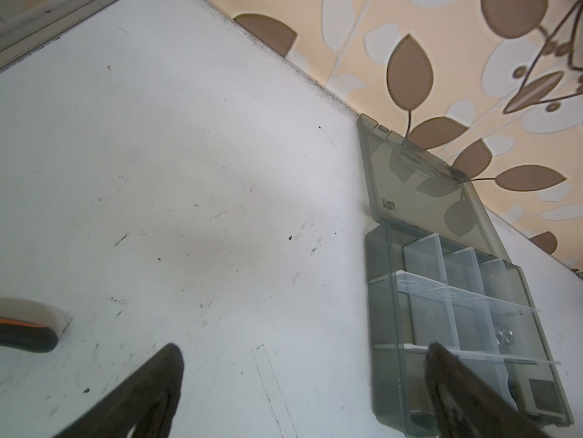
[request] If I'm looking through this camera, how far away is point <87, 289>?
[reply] 18.9 cm.
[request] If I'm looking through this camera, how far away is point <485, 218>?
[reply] 45.4 cm.
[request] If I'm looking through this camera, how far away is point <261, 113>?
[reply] 32.9 cm.
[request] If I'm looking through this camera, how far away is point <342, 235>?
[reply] 30.7 cm.
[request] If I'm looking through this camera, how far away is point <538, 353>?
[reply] 32.4 cm.
